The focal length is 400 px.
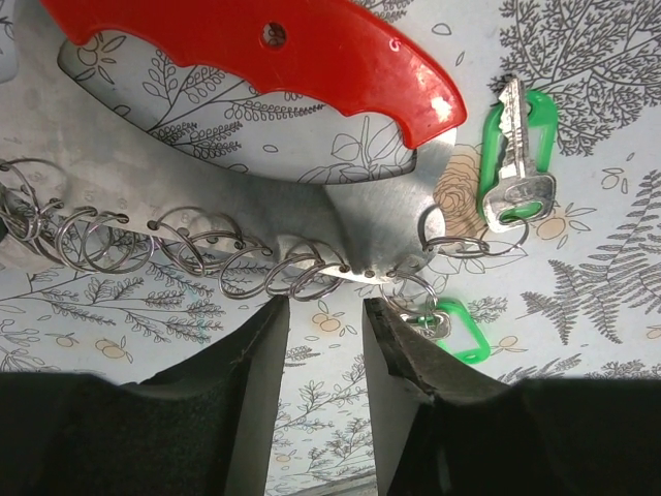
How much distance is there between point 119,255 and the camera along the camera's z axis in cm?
14.9

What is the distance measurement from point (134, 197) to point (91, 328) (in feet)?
0.24

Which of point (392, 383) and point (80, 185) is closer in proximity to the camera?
point (392, 383)

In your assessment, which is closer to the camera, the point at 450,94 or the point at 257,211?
the point at 450,94

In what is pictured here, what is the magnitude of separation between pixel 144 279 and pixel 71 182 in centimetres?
4.5

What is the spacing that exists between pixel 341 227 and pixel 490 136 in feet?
0.19

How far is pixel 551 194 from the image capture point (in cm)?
14.0

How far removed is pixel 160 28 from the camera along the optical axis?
0.324 feet

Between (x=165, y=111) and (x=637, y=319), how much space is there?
0.22 meters

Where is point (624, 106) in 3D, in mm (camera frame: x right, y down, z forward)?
(90, -45, 123)

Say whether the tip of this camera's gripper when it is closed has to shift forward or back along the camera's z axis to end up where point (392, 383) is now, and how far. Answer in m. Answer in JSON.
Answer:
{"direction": "back", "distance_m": 0.062}

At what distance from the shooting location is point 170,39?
0.10 meters

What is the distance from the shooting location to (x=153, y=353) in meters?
0.18

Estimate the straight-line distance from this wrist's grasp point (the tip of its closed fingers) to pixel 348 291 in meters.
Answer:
0.02

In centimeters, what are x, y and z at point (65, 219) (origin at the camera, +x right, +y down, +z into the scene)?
(-9.3, -1.2, 13.8)

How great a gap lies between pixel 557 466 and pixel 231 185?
12.1cm

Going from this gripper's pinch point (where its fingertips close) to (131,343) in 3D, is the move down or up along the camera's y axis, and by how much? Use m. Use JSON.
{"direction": "down", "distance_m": 0.022}

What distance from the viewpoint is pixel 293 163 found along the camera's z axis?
0.13 meters

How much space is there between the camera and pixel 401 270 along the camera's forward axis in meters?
0.16

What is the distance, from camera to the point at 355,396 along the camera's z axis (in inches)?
8.47

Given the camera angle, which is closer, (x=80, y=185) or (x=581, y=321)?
(x=80, y=185)

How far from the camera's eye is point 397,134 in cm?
12.6

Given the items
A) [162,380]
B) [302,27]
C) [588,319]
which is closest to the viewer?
[162,380]

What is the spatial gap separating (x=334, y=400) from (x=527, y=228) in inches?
5.20

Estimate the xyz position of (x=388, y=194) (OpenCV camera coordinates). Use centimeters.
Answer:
(1.9, -2.0, 13.7)

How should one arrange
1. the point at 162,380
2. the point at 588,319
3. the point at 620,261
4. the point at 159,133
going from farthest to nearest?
the point at 588,319 → the point at 620,261 → the point at 159,133 → the point at 162,380

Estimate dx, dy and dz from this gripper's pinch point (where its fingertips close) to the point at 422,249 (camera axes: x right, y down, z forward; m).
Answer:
(0.038, -0.020, 0.004)
